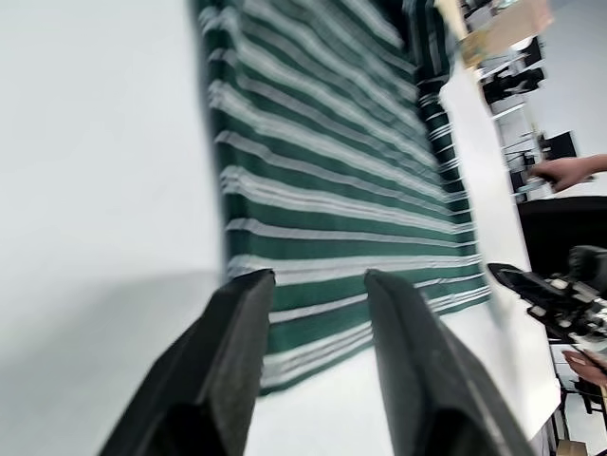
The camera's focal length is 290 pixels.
(1) What depth does the camera see the spot at pixel [253, 133] at?
Solution: 14.0 cm
(2) Tell me the distance between the camera and the spot at pixel [247, 297].
Solution: 7.2 cm
(3) I'd like the distance from the camera to the spot at pixel [278, 156].
Solution: 15.0 cm
(4) Estimate how far from the lens the spot at pixel [110, 329] is.
Solution: 8.8 cm
(5) How far apart are the spot at pixel [278, 156] and the spot at pixel [247, 297] in real space, point to point?
Solution: 9.9 cm
(6) Camera-to-spot at pixel [407, 141] range?
Solution: 29.6 cm
(7) How far back from the lens is the spot at pixel [396, 300]?
Solution: 7.1 cm
(8) In this picture, how far from the camera is the spot at pixel [338, 175]?
Solution: 19.0 cm
